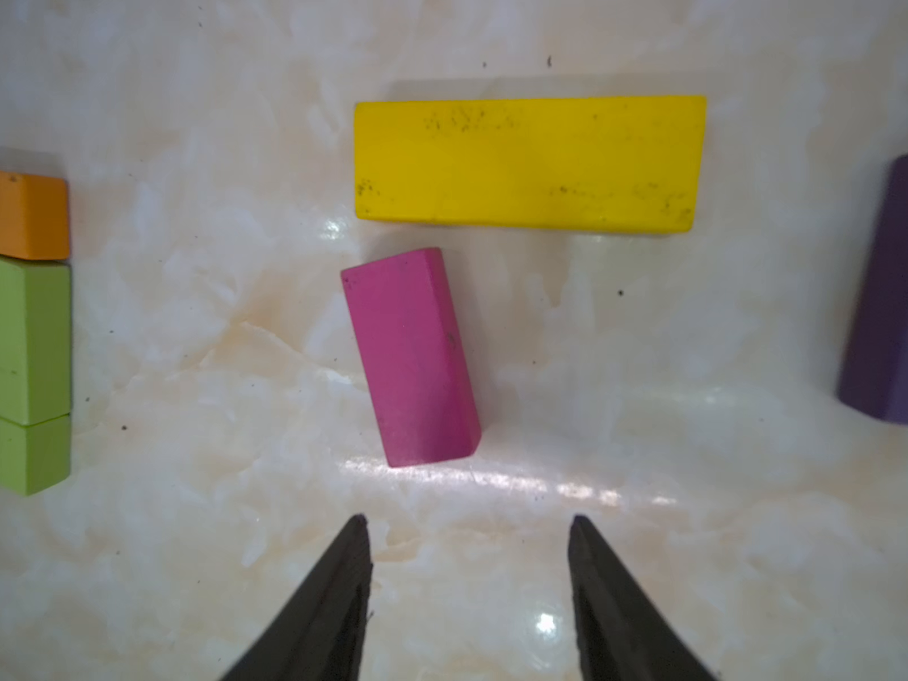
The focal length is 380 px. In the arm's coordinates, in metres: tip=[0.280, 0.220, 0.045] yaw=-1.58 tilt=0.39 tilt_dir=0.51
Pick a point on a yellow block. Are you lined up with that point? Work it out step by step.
Yellow block: at (592, 164)
Where the gripper would land: (501, 472)
Gap right in the picture ≈ 0.024 m
Gap up in the picture ≈ 0.089 m
Picture right, in the arm's axes = (cos(yaw), sin(yaw)) = (cos(-1.58), sin(-1.58)) = (-0.009, -1.000)
Picture up, in the arm's axes = (-sin(yaw), cos(yaw)) = (1.000, -0.009)
Move = gap right × picture right + gap up × picture up = 0.024 × (-0.009, -1.000) + 0.089 × (1.000, -0.009) = (0.089, -0.025) m
New position = tip + move = (0.280, 0.220) + (0.089, -0.025) = (0.369, 0.195) m
Length of the move = √(0.089² + (-0.025)²) = 0.092 m
Lined up (within 0.02 m)? 0.092 ≥ 0.02, so no
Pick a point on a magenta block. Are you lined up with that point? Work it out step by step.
Magenta block: at (395, 289)
Where the gripper would land: (501, 472)
Gap right in the picture ≈ -0.031 m
Gap up in the picture ≈ 0.059 m
Picture right, in the arm's axes = (cos(yaw), sin(yaw)) = (cos(-1.58), sin(-1.58)) = (-0.009, -1.000)
Picture up, in the arm's axes = (-sin(yaw), cos(yaw)) = (1.000, -0.009)
Move = gap right × picture right + gap up × picture up = -0.031 × (-0.009, -1.000) + 0.059 × (1.000, -0.009) = (0.059, 0.030) m
New position = tip + move = (0.280, 0.220) + (0.059, 0.030) = (0.339, 0.250) m
Length of the move = √(0.059² + 0.030²) = 0.066 m
Lined up (within 0.02 m)? 0.066 ≥ 0.02, so no
